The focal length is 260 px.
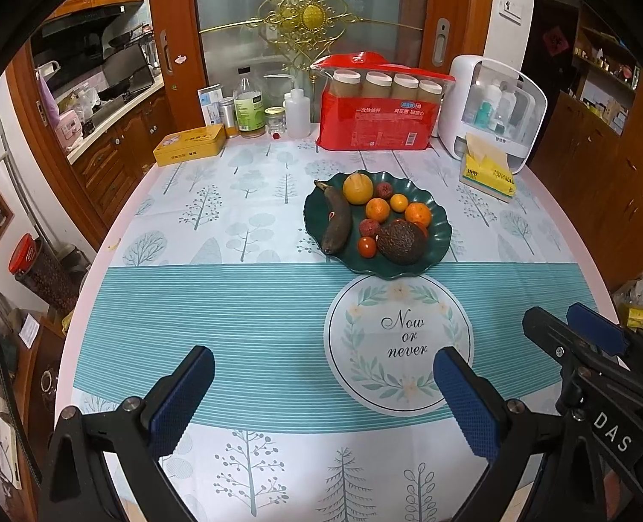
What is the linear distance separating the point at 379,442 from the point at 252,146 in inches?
25.75

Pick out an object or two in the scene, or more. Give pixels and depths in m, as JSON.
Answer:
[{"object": "brown overripe banana", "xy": [337, 224], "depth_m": 0.376}, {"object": "yellow tin", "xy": [189, 144], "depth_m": 0.544}, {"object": "yellow round fruit", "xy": [357, 188], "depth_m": 0.418}, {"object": "white storage box", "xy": [493, 109], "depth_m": 0.505}, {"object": "avocado", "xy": [402, 242], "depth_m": 0.335}, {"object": "yellow tissue pack", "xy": [488, 173], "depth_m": 0.476}]

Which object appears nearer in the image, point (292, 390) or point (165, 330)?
point (292, 390)

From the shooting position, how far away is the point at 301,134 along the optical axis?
0.616m

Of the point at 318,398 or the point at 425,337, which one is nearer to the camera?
the point at 318,398

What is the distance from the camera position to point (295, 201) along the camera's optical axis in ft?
1.515

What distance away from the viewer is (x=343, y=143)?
22.01 inches

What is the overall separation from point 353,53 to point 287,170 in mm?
299

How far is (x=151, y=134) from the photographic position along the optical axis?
142.8 centimetres

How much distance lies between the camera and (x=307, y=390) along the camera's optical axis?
27.0cm

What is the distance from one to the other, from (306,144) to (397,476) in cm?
66.5

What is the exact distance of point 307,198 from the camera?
0.426 m

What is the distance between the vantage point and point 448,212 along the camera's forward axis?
0.458 meters

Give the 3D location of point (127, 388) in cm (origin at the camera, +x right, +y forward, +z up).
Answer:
(-26.2, 24.9, -16.7)

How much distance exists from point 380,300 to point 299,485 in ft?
0.834

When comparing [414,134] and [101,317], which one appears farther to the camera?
[414,134]

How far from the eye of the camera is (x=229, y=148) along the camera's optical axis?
598 millimetres

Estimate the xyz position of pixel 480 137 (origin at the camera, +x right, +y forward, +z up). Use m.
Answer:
(0.381, 0.497, 0.303)
